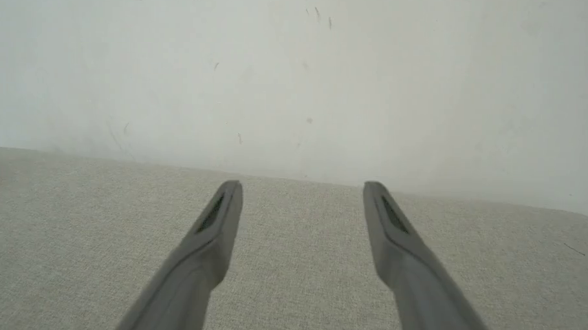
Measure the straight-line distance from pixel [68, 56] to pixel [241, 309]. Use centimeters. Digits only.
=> 56.2
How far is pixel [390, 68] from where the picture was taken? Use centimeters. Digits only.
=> 45.4
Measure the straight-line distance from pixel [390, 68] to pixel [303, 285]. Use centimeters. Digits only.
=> 32.9
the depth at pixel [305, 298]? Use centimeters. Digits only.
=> 26.5
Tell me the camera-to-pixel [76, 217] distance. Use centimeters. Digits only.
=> 35.0
